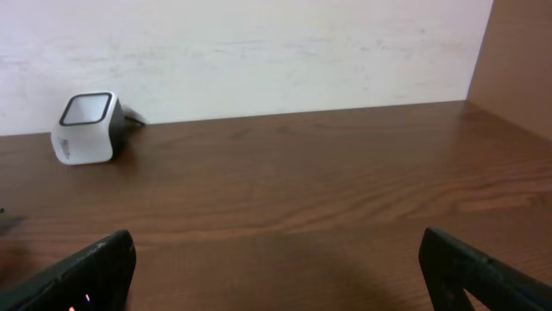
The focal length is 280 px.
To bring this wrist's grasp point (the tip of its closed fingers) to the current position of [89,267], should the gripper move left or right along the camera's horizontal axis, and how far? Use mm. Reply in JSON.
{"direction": "left", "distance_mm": 48}

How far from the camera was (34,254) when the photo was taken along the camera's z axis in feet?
1.00

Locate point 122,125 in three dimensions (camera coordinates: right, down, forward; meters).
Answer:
(-0.286, -0.054, 0.528)

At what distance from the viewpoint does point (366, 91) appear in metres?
0.61

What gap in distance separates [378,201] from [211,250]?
215 mm

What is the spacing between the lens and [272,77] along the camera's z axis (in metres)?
0.57

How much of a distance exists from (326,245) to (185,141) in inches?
13.25

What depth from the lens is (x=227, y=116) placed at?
604 mm

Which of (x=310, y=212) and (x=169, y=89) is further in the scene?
(x=169, y=89)

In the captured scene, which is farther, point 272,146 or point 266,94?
point 266,94

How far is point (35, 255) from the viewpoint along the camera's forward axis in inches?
12.03

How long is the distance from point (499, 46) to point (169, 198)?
0.67 m

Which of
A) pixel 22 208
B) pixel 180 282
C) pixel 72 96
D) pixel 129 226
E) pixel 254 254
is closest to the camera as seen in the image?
pixel 180 282

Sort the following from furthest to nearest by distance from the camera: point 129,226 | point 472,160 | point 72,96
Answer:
point 72,96
point 472,160
point 129,226

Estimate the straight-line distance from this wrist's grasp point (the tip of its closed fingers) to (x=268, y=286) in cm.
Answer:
19.1

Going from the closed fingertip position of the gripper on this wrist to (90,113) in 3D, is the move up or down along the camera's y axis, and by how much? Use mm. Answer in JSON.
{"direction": "up", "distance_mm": 103}

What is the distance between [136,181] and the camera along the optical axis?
419 millimetres

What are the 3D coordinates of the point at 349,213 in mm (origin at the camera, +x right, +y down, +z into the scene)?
(94, 73, 344)

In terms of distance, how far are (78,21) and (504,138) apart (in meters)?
0.78

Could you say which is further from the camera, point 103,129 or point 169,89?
point 169,89

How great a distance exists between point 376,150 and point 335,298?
0.28 meters

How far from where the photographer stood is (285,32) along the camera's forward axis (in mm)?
531

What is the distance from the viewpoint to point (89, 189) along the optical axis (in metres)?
0.41

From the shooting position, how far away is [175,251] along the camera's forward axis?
30.3cm

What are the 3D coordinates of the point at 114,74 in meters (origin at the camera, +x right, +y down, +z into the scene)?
(-0.308, -0.153, 0.537)

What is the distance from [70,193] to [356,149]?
0.45 metres

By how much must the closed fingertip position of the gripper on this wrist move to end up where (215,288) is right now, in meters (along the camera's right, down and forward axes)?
(-0.055, 0.092, 0.168)
